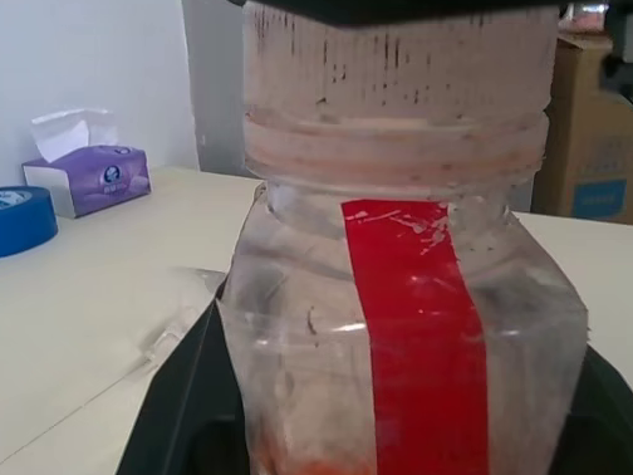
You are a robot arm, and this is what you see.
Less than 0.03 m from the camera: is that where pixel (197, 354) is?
Nope.

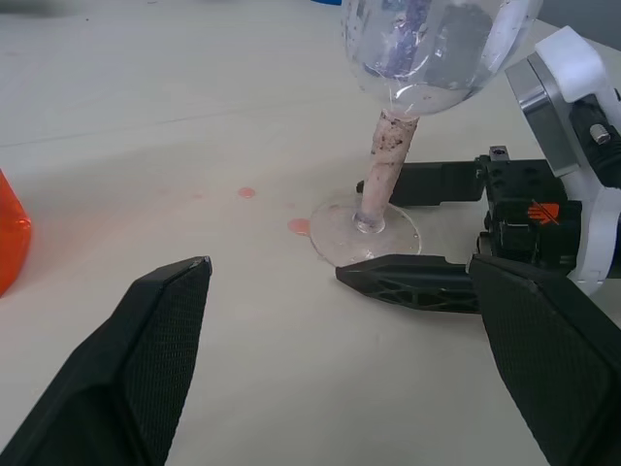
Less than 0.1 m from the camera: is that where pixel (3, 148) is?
Nope.

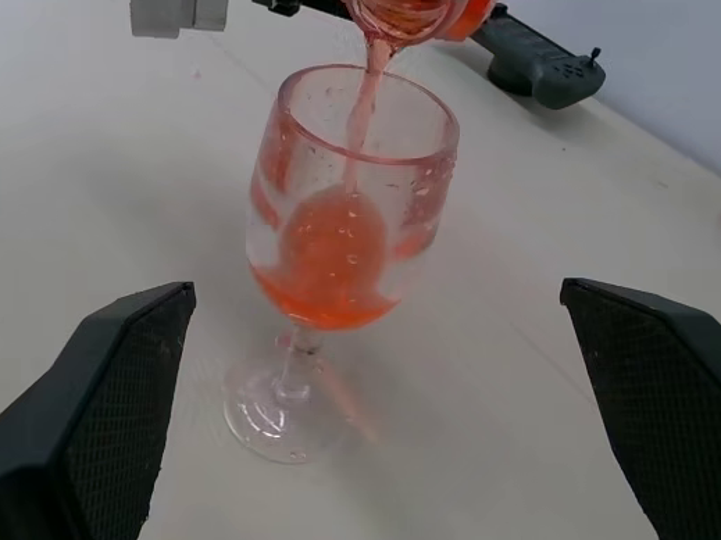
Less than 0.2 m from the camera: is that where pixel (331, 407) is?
Nope.

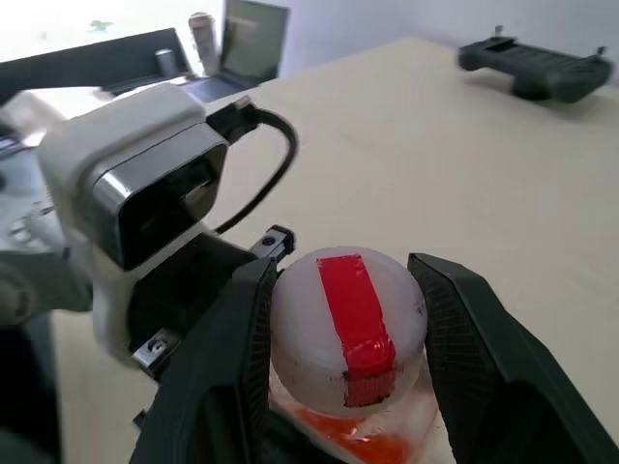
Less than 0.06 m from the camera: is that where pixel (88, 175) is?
Nope.

